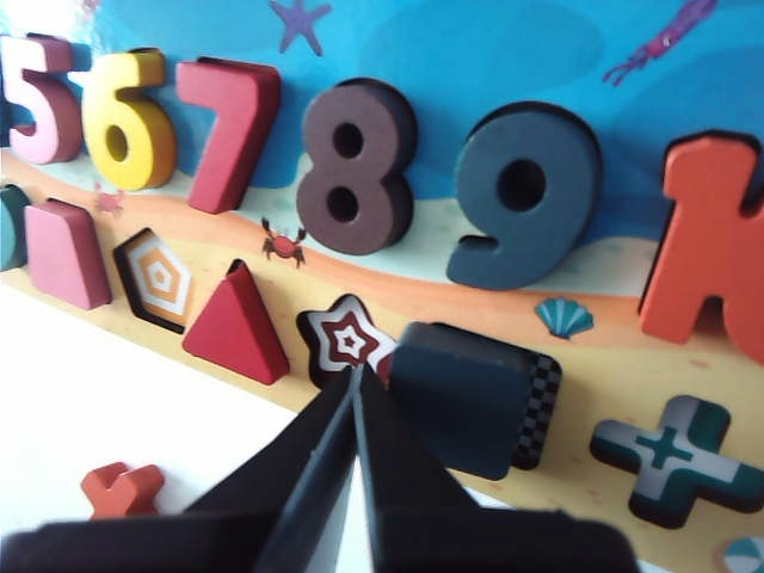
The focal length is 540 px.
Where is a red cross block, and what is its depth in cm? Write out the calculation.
Pixel: (121, 492)
Edge pixels: (84, 492), (163, 485)
Size in the image = sqrt((163 - 84)**2 + (492 - 485)**2) = 79 px
Real size ~ 2.9 cm
Depth = focal length * real size / size in the image = 540 * 2.9 / 79 = 19.8 cm
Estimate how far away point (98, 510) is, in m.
0.20
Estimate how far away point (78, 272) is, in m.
0.19
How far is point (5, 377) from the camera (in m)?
0.24
